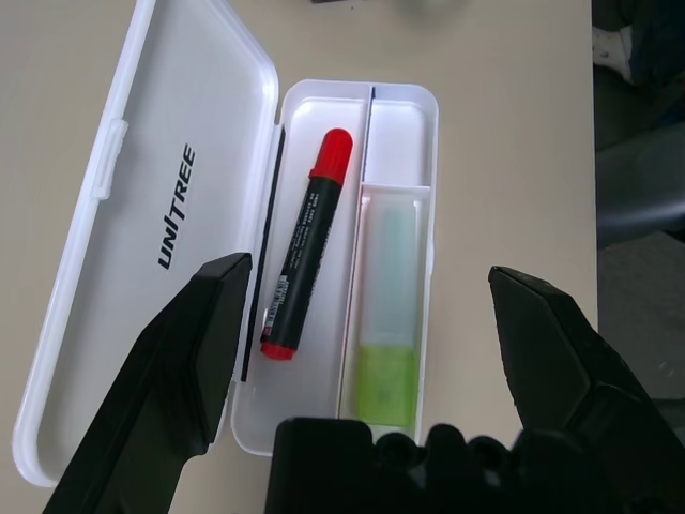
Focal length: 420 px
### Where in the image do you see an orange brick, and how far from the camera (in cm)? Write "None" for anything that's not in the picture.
None

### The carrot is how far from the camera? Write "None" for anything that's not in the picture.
None

### Where in the image can you see the red marker? Write "None" for anything that's not in the picture.
(305, 257)

### Point (393, 33) or point (112, 135): which one is nearer the camera?
point (112, 135)

